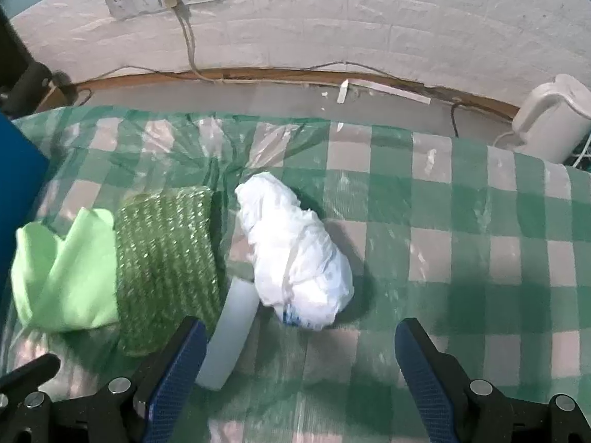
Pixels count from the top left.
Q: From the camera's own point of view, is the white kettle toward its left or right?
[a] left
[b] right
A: b
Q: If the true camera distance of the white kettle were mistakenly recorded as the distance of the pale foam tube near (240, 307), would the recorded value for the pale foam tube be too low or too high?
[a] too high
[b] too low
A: a
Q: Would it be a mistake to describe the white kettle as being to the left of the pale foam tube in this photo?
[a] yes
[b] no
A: a
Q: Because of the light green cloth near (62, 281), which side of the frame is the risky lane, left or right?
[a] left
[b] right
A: a
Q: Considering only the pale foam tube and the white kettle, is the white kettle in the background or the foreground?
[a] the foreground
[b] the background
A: b
